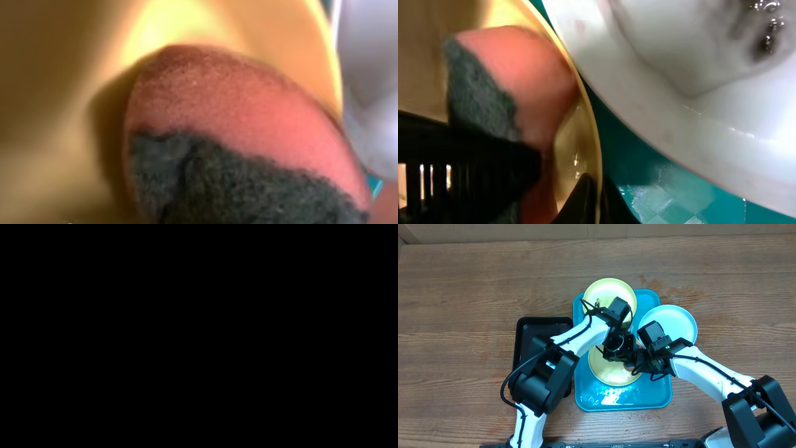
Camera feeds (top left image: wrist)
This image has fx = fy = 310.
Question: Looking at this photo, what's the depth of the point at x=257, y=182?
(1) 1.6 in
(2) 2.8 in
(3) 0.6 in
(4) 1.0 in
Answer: 2

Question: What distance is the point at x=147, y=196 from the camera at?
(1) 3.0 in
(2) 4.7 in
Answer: 1

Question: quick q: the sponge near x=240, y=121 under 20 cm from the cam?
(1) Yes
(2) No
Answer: 1

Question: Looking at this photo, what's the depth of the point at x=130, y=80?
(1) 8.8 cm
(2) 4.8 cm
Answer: 1

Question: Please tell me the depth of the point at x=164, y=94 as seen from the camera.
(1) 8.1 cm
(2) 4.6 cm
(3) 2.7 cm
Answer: 1

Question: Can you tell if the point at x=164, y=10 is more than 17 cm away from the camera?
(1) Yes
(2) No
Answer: 2

